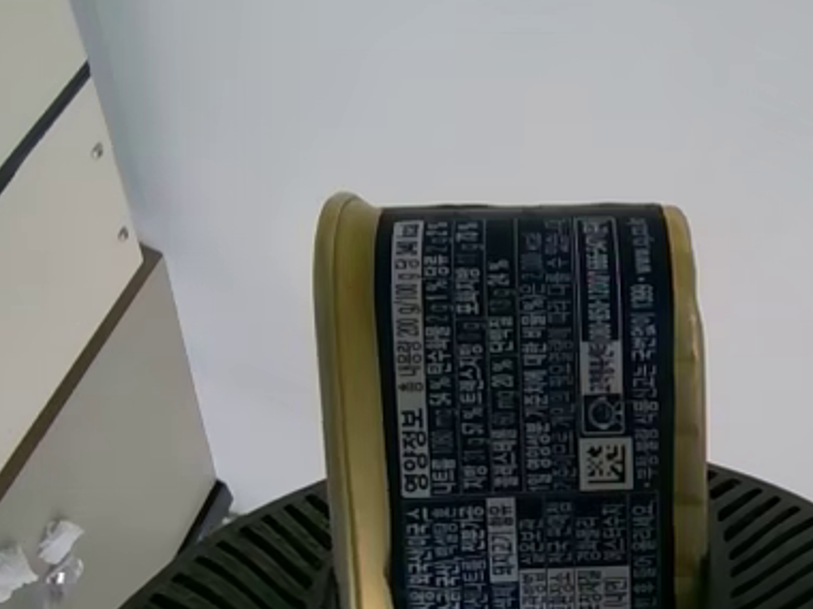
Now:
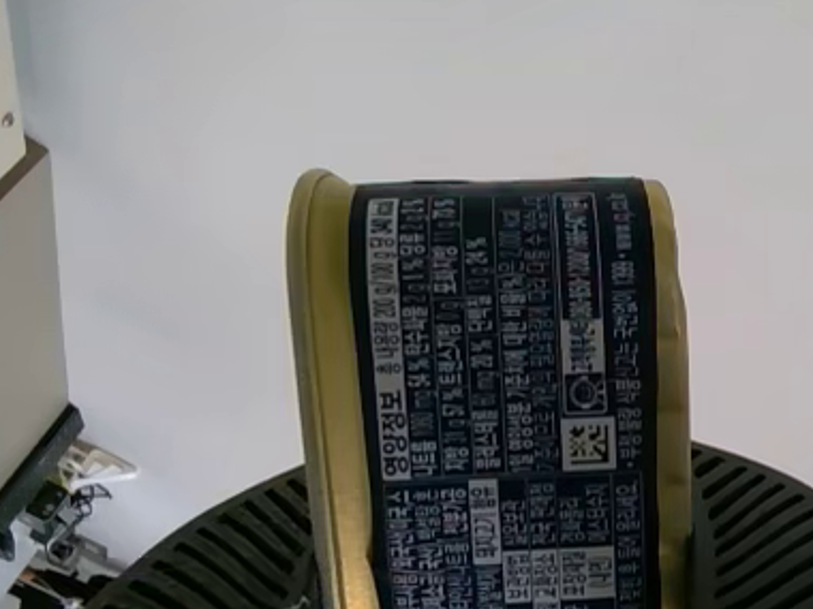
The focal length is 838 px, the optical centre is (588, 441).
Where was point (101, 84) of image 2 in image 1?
[195, 186]
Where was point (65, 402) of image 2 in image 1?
[213, 479]
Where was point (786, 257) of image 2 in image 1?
out of view
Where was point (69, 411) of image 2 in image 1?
[218, 487]
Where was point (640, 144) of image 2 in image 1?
[693, 141]
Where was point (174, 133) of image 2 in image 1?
[263, 217]
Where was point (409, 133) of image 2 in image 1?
[471, 175]
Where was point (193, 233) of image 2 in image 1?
[295, 306]
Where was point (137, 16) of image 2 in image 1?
[215, 118]
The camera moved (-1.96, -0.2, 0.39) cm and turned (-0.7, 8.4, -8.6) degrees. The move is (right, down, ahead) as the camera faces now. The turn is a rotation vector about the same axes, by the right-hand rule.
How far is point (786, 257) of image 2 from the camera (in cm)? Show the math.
Match in image 1: out of view, so can't triangulate
Depth ≈ 69.1 cm
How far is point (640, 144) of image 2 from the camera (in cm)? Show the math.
Match in image 1: (693, 141)
Lens distortion: small
Corrected for the turn = (693, 141) rotated by (0.7, -8.4, 8.6) degrees = (614, 143)
Shift in x = 614 − 640 = -26 px
Pixels from centre = 614 − 588 = 26 px
Depth = (focal length × move right − pixels from centre × move ahead) ÷ shift = (838 × (-1.96) − 26 × 0.39) ÷ (-26) = (-1642.48 − 10.14) ÷ (-26) = -1652.62 ÷ (-26) = 63.6 cm
